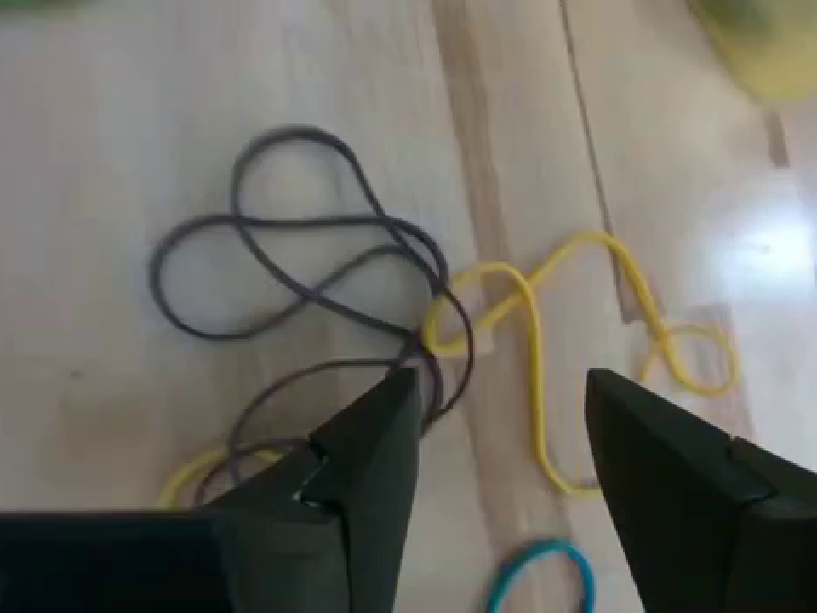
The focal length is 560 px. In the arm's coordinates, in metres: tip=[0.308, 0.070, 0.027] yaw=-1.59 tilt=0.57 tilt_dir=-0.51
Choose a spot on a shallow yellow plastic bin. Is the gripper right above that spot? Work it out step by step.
Shallow yellow plastic bin: at (797, 45)
Spot straight below the gripper: (455, 392)
Offset right in the picture ≈ 0.105 m
Offset up in the picture ≈ 0.109 m
Picture right, in the arm's axes = (cos(yaw), sin(yaw)) = (cos(-1.59), sin(-1.59)) = (-0.019, -1.000)
Picture up, in the arm's axes = (-sin(yaw), cos(yaw)) = (1.000, -0.019)
Move = offset right × picture right + offset up × picture up = 0.105 × (-0.019, -1.000) + 0.109 × (1.000, -0.019) = (0.107, -0.107) m
Target = tip + move = (0.308, 0.070) + (0.107, -0.107) = (0.415, -0.037) m
Length of the move = √(0.107² + (-0.107)²) = 0.151 m
Lined up (within 0.02 m)? 0.151 ≥ 0.02, so no
